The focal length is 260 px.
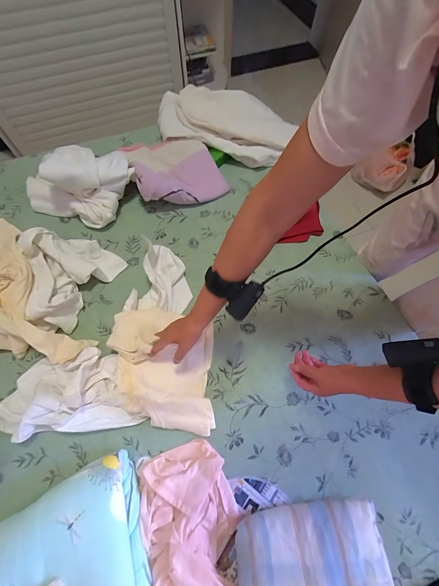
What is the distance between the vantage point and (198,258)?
761mm

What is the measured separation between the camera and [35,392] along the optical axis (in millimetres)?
592

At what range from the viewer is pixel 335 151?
26.2cm

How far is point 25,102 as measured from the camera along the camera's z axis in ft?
4.13

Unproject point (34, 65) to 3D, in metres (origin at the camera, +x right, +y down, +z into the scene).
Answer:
(-0.852, -1.043, 1.191)

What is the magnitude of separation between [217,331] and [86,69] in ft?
5.00

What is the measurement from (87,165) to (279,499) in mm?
952

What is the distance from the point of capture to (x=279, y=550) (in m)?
0.45

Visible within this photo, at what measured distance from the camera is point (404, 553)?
48.5 cm

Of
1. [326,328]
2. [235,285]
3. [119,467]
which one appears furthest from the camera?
[326,328]

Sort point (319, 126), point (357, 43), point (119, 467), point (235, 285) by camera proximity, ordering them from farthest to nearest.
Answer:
point (119, 467) > point (235, 285) > point (319, 126) > point (357, 43)

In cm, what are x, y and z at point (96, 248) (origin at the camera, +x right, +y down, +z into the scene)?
(-35.4, -12.8, 74.4)

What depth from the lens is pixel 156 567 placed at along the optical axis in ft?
1.51

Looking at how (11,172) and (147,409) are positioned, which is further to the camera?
(11,172)

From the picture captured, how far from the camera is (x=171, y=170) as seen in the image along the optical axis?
0.84 metres

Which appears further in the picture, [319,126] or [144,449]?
[144,449]

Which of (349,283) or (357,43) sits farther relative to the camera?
(349,283)

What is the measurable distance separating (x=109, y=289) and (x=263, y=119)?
29.79 inches

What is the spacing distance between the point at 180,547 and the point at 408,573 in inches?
16.43

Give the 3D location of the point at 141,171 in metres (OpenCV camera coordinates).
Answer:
(-0.235, -0.365, 0.779)

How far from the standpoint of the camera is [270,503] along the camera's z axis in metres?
0.52

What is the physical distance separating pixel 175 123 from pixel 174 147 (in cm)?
10.7

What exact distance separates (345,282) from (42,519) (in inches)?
33.09
